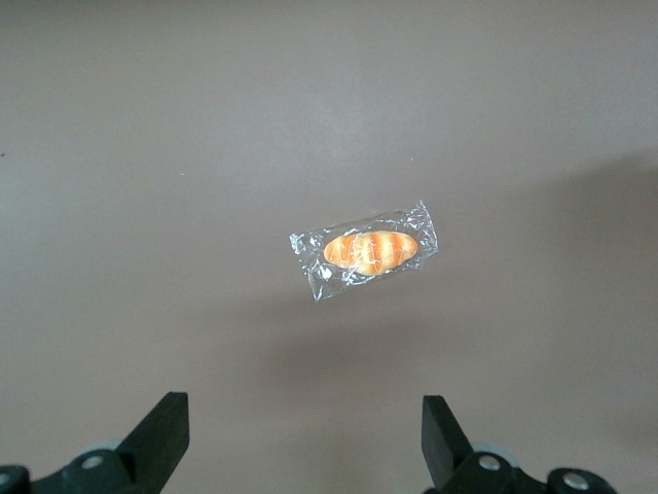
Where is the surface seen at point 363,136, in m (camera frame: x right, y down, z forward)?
(0.045, -0.165, 0.568)

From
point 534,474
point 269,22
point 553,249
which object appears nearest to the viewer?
point 269,22

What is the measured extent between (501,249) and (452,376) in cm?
20.5

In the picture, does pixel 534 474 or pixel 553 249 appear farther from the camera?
pixel 534 474

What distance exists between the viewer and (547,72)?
21.81 inches

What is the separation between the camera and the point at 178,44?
55.3cm

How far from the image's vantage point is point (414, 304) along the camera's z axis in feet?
1.957

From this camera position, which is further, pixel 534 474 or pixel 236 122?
pixel 534 474

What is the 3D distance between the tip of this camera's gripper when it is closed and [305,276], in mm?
431

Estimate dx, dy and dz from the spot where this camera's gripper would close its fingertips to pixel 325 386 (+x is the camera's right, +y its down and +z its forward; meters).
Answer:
(0.002, 0.154, 0.450)

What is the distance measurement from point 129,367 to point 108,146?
0.334 meters

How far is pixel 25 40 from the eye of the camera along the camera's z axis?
0.554 m

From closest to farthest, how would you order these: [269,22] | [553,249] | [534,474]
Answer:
[269,22]
[553,249]
[534,474]

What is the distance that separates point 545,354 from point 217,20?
2.237 ft

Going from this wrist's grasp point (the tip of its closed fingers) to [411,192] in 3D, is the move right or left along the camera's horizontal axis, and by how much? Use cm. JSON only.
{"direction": "right", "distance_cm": 12.8}

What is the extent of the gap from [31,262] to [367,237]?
505 millimetres

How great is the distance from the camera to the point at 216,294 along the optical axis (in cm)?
60.0

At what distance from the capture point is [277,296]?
0.599 metres

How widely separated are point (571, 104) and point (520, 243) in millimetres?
206

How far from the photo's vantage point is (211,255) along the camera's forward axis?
0.593 metres

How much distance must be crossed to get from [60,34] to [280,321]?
20.01 inches

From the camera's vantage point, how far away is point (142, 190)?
1.908 ft

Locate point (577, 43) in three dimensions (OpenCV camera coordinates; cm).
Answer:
(33.9, -28.9, 54.8)

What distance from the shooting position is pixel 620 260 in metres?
0.588

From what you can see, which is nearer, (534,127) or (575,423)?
(534,127)

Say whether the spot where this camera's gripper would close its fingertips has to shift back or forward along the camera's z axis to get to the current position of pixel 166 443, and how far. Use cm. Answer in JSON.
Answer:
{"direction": "back", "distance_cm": 3.6}

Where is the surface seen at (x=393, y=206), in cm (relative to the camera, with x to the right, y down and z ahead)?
(8.9, -6.7, 58.1)
